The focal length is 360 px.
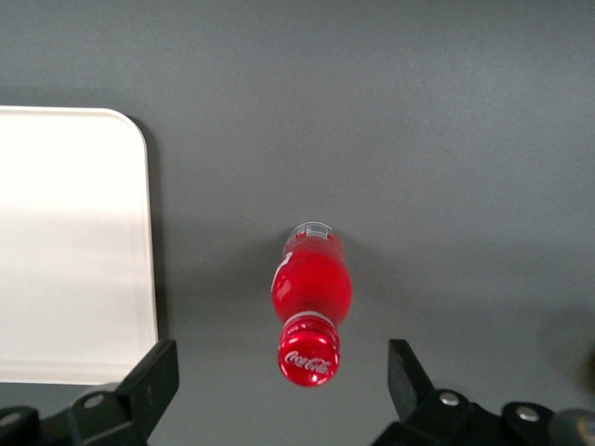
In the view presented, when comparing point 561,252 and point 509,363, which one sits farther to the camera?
point 509,363

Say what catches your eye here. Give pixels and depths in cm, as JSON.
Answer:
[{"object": "tray", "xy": [70, 242], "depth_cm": 32.9}, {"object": "coke bottle", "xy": [310, 296], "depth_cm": 20.7}]

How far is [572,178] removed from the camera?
1.042 ft

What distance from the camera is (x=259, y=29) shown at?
296 millimetres

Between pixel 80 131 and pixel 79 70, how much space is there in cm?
5.1

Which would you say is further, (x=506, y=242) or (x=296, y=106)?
(x=506, y=242)

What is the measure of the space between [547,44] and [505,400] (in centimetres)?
33.5

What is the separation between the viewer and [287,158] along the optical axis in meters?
0.316

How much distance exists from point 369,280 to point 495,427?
24.7 cm

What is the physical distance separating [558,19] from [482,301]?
0.250 metres

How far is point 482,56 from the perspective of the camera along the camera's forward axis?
299mm

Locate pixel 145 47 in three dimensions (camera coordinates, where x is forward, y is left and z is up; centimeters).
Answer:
(30.0, 13.2, 14.9)

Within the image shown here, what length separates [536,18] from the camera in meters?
0.293

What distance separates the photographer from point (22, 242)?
330 millimetres

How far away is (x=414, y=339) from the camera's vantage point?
347 mm

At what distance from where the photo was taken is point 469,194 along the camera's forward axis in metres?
0.321

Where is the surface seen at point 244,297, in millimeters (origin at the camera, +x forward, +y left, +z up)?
(341, 55, -71)
